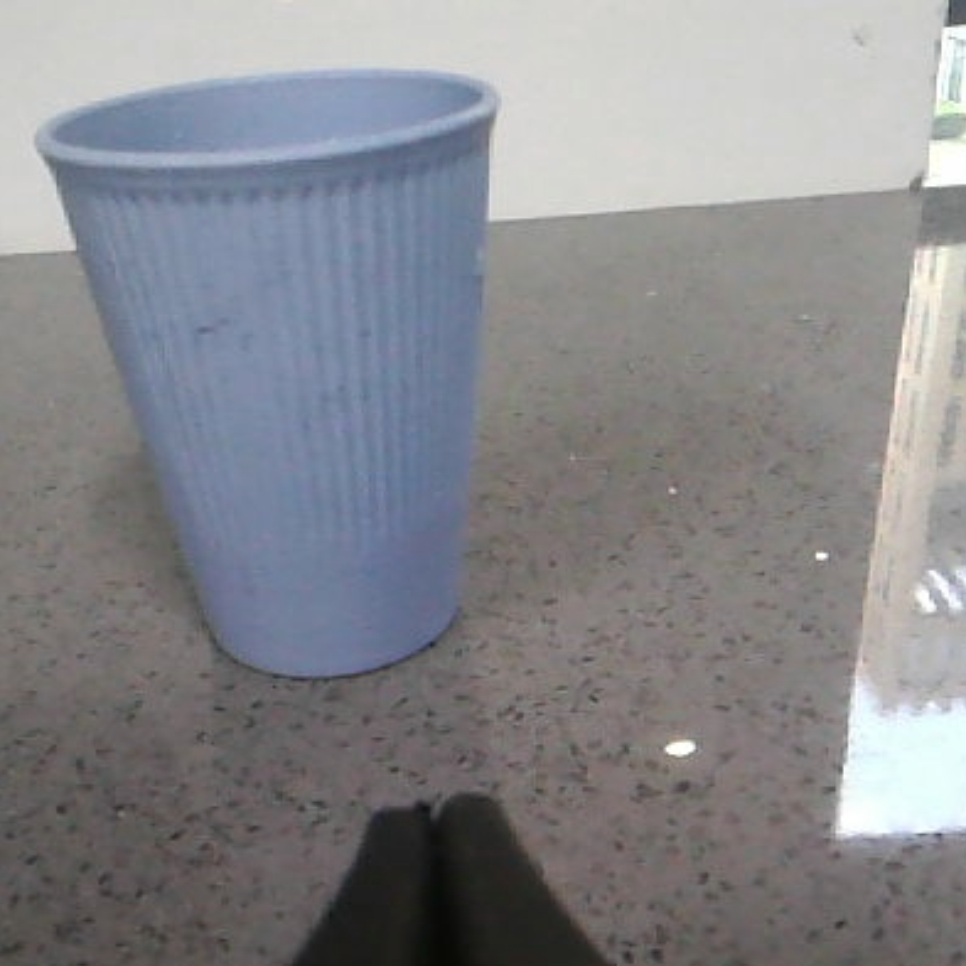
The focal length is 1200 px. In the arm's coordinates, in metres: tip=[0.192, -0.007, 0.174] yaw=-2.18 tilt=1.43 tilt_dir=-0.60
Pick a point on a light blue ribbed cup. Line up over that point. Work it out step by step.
Light blue ribbed cup: at (286, 369)
Going straight down, the gripper lands: below the image
Offset right in the image ≈ -0.023 m
Offset up in the image ≈ 0.106 m
Image right, in the arm's axes = (cos(yaw), sin(yaw)) = (cos(-2.18), sin(-2.18)) = (-0.572, -0.820)
Image up, in the arm's axes = (-sin(yaw), cos(yaw)) = (0.820, -0.572)
Move = offset right × image right + offset up × image up = -0.023 × (-0.572, -0.820) + 0.106 × (0.820, -0.572) = (0.100, -0.042) m
Goal = tip + move = (0.192, -0.007) + (0.100, -0.042) = (0.292, -0.049) m
Distance to move = √(0.100² + (-0.042)²) = 0.108 m
Lined up already (within 0.02 m)? 0.108 ≥ 0.02, so no
